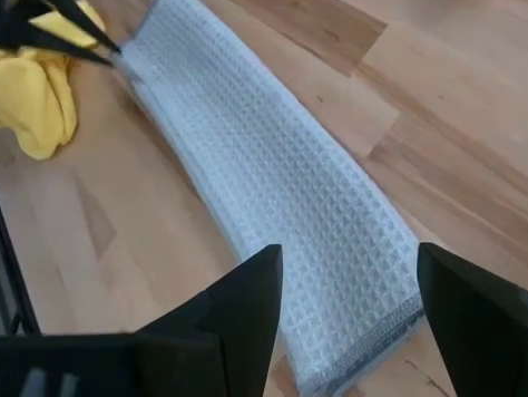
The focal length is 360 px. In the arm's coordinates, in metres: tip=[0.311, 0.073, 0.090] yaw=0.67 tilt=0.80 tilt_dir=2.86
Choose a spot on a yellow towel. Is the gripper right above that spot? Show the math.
Yellow towel: at (25, 103)
Where the gripper would land: (433, 275)
Gap right in the picture ≈ -0.399 m
Gap up in the picture ≈ 0.185 m
Picture right, in the arm's axes = (cos(yaw), sin(yaw)) = (cos(0.67), sin(0.67)) = (0.784, 0.621)
Picture up, in the arm's axes = (-sin(yaw), cos(yaw)) = (-0.621, 0.784)
Move = gap right * picture right + gap up * picture up = -0.399 * (0.784, 0.621) + 0.185 * (-0.621, 0.784) = (-0.428, -0.103) m
Goal = tip + move = (0.311, 0.073) + (-0.428, -0.103) = (-0.117, -0.030) m
Length of the move = sqrt((-0.428)^2 + (-0.103)^2) = 0.440 m
Lined up (within 0.02 m)? 0.440 >= 0.02, so no
